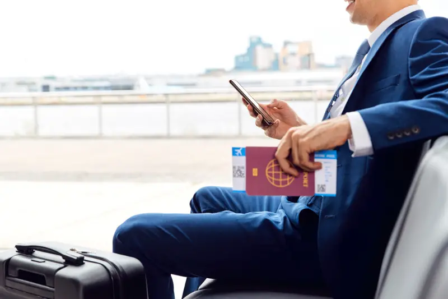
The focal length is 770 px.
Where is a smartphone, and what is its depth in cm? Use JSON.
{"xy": [252, 103], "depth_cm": 173.3}
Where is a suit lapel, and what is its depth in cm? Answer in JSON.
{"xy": [382, 41], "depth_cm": 159.2}
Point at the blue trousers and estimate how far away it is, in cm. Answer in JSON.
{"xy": [220, 242], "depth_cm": 168.8}
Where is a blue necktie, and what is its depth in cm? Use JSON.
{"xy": [349, 74], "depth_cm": 178.8}
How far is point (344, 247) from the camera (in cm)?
158.6
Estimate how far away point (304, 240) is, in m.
1.690
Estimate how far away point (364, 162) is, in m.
1.562
